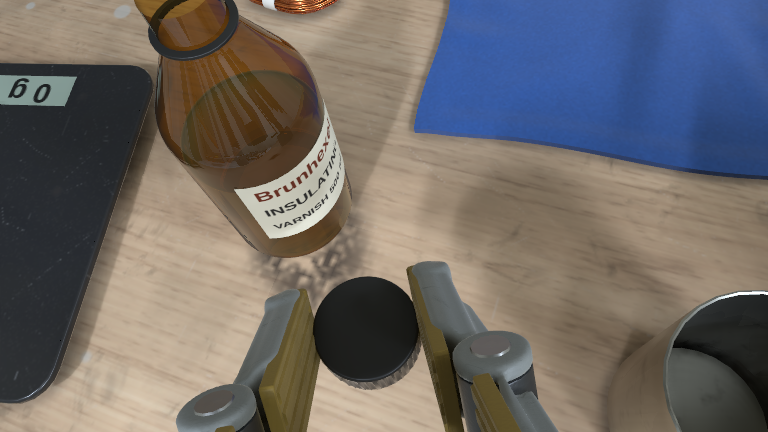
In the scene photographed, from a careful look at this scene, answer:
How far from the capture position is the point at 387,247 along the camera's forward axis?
32.7 cm

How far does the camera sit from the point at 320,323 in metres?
0.18

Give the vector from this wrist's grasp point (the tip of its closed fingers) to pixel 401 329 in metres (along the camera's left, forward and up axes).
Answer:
(-0.011, 0.008, 0.000)

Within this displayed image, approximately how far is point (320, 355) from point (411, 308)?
32 mm

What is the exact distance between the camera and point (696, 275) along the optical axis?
0.30 metres

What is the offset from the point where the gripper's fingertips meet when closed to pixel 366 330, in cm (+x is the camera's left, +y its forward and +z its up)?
(0.0, 0.9, 0.0)

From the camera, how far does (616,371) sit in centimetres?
28.2

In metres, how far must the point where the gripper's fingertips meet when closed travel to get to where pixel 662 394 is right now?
0.11

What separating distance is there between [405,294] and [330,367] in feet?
0.11

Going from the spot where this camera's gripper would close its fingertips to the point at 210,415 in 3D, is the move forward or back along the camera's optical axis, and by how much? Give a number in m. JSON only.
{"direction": "back", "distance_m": 0.049}

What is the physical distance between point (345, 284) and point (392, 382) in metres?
0.04

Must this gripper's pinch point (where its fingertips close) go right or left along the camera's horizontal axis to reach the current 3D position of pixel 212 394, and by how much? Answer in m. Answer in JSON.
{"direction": "left", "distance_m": 0.032}

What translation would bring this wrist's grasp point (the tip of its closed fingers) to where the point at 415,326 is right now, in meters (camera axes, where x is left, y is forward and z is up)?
(-0.016, 0.008, 0.001)

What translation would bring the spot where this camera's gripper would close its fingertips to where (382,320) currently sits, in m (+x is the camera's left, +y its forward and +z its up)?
(-0.005, 0.010, 0.003)

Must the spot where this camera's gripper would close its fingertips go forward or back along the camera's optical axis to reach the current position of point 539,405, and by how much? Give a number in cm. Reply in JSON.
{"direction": "back", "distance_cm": 5.6}

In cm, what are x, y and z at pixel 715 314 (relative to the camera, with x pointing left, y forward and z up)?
(-13.8, 23.7, -4.1)

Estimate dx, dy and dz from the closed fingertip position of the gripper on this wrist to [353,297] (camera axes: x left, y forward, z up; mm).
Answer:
(4, 14, 9)

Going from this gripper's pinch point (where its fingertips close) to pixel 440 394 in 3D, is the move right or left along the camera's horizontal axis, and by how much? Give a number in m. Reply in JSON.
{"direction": "right", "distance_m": 0.019}

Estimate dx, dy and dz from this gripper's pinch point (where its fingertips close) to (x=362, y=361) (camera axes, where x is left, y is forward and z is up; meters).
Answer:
(0.001, 0.005, -0.009)

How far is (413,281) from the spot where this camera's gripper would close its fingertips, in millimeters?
22
